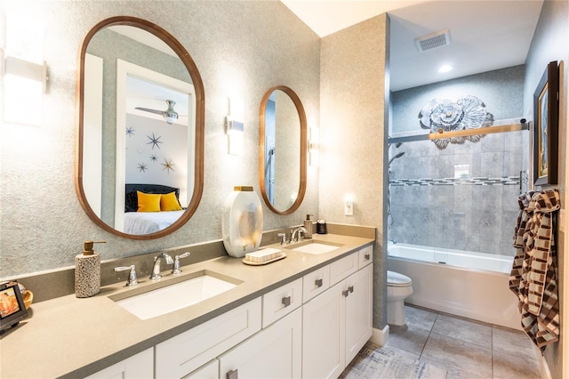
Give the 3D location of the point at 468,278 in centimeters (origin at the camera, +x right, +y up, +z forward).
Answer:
(184, -89, 262)

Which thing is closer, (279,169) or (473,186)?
(279,169)

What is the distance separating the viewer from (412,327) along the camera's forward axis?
246 centimetres

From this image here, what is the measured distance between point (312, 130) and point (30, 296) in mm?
2166

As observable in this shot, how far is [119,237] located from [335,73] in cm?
224

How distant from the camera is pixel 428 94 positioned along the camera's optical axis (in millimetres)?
3713

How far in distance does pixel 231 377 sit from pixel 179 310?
1.09 ft

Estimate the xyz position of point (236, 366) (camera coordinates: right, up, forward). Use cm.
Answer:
(-18, -68, 100)

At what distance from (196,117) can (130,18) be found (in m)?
0.53

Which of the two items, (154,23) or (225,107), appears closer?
(154,23)

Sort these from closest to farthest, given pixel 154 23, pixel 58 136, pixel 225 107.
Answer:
pixel 58 136 < pixel 154 23 < pixel 225 107

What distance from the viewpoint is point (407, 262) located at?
293 cm

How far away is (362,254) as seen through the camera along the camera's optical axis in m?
2.04

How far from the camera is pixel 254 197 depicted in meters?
1.70

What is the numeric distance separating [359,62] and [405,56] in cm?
97

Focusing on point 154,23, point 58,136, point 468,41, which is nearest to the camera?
point 58,136

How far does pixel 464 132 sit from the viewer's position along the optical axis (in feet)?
9.27

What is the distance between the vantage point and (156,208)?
136 cm

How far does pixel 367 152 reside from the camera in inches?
90.4

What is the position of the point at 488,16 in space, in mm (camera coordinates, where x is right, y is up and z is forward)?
(1754, 1486, 2260)

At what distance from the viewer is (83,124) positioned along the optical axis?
3.57 ft

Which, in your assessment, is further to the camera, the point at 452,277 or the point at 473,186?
the point at 473,186

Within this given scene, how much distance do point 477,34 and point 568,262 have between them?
2265mm
